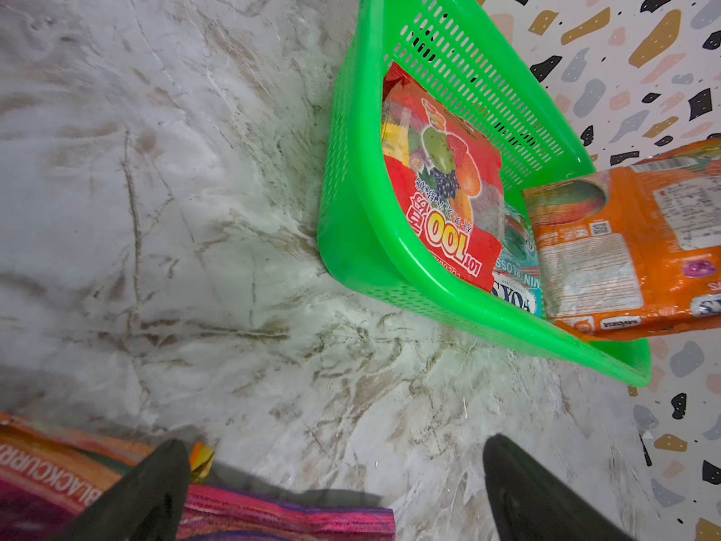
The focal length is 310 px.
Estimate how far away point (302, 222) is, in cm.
21.5
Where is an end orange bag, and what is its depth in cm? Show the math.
Position in the image: (641, 271)
Edges: (637, 164), (668, 333)
Span in the image = √((668 − 637)² + (333 − 164)²) = 172 px
True span ≈ 13.5 cm
Depth = focal length × true span / span in the image = 310 × 13.5 / 172 = 24.3 cm
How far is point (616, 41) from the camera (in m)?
0.39
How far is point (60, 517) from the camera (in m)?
0.10
